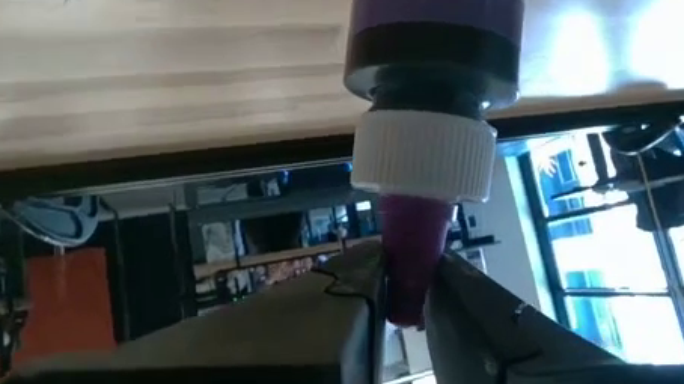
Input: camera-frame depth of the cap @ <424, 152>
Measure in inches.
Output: 3.4 in.
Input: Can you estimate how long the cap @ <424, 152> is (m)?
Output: 0.026 m.
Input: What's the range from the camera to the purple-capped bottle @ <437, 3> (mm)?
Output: 84 mm.
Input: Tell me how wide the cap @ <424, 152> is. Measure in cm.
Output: 1.5 cm.
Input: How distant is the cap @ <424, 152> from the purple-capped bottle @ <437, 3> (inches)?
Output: 1.0 in.
